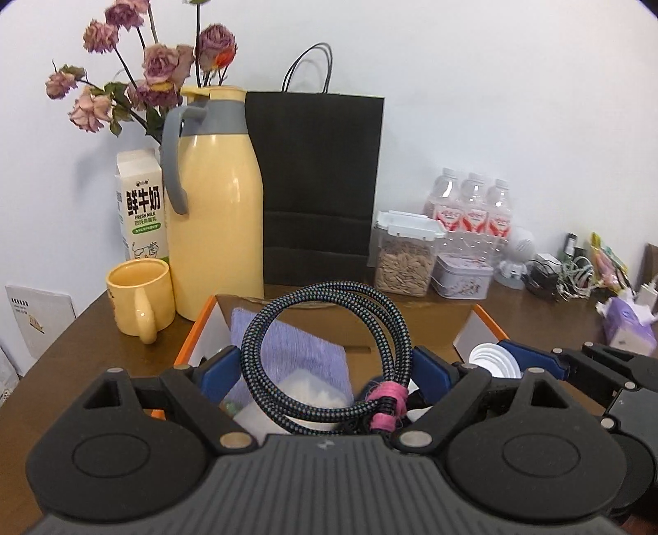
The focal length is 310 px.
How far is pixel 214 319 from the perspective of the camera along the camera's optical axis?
0.32m

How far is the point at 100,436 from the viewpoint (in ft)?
0.16

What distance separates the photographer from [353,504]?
0.137 ft

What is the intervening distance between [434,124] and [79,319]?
28.66 inches

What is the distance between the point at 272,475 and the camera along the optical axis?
0.05m

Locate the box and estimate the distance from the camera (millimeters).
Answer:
(485, 321), 337 millimeters

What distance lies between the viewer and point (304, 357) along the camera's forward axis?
1.015ft

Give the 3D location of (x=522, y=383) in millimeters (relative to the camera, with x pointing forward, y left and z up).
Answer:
(79, -62, -34)

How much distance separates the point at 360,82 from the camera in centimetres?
50.3

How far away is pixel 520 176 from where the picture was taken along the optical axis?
576 millimetres

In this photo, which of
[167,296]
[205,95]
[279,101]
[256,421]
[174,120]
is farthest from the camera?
[279,101]

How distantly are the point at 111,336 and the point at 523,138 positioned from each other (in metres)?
0.86

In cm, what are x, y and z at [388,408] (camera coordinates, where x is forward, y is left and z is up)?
(11.6, -2.5, -5.4)

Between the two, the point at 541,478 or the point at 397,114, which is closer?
the point at 541,478

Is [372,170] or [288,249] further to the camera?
[288,249]

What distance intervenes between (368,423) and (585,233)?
0.89 metres

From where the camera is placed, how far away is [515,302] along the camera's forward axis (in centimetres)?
54.3

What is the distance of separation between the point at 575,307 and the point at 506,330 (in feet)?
0.96
